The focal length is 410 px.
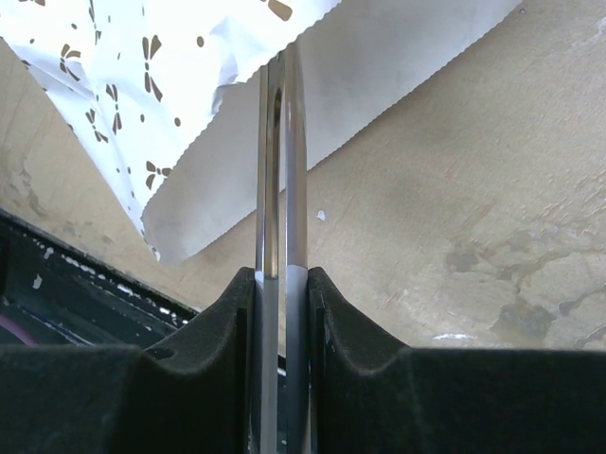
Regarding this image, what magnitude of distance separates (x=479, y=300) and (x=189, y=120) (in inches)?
7.14

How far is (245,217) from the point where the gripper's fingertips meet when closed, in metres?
0.112

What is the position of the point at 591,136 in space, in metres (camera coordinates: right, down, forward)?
(0.134, -0.042, 0.194)

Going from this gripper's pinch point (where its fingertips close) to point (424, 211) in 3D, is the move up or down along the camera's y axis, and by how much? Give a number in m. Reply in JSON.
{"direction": "up", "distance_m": 0.026}

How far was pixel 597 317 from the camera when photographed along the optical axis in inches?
8.14

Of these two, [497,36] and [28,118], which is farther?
[28,118]

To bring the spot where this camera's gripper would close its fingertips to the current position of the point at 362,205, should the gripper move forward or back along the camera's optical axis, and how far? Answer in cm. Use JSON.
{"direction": "forward", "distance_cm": 8.3}

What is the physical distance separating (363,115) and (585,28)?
0.346ft

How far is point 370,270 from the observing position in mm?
237

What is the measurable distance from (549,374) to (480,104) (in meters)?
0.199

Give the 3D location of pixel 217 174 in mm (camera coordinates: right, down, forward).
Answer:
(-53, -32, 251)

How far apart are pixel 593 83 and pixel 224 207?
0.200 m

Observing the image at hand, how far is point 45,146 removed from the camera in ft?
0.961

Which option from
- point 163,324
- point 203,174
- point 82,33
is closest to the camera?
point 82,33

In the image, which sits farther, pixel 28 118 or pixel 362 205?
pixel 28 118

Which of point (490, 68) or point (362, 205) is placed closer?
point (490, 68)

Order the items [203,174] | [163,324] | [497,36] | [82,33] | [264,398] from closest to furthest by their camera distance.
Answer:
[264,398]
[82,33]
[497,36]
[203,174]
[163,324]

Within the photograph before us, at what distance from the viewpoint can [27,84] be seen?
288mm

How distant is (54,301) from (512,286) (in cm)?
32.1

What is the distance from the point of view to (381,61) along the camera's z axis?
0.707ft

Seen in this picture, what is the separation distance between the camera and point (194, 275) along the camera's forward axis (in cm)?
27.4

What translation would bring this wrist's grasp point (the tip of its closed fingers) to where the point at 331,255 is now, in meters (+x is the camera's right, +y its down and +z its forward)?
(0.024, -0.001, 0.093)

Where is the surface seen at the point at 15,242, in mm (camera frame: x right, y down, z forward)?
(-229, 12, 314)

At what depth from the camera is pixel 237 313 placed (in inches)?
3.89

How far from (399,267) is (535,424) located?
204 mm

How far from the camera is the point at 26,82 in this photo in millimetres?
288

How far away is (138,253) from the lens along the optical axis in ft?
0.934
